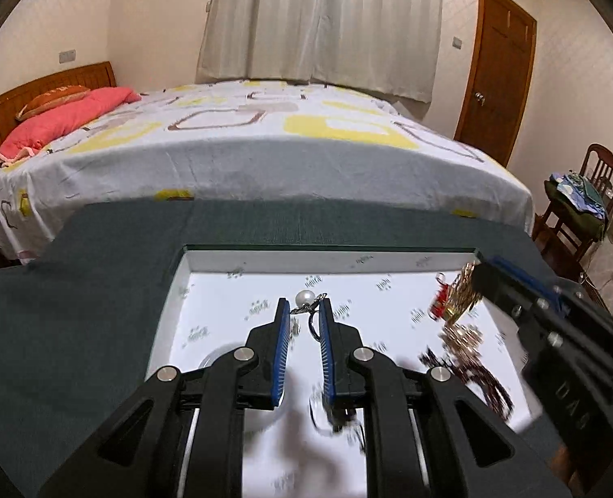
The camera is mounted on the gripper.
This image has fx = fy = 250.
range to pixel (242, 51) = 1239 millimetres.
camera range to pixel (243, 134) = 386 millimetres.
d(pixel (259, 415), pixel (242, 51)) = 1837 millimetres.
